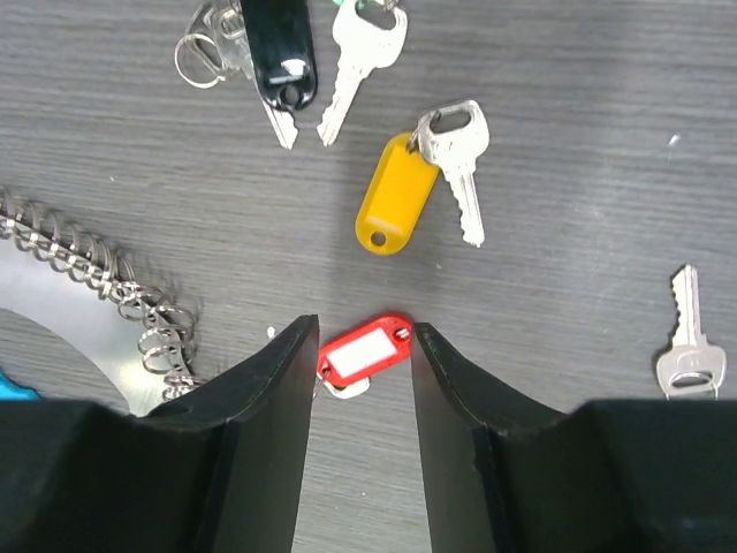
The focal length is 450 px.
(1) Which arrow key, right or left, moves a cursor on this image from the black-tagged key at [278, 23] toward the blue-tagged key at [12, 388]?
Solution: Left.
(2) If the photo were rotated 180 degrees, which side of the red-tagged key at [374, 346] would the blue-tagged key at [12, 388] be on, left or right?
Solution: Right.
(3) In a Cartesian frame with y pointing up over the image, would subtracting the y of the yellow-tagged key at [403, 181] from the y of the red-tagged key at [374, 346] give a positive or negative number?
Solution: Negative.
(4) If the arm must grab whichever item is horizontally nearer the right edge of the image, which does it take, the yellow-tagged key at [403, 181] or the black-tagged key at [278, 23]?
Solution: The yellow-tagged key.
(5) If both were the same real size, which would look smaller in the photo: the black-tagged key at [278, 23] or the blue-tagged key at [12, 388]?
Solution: The blue-tagged key.
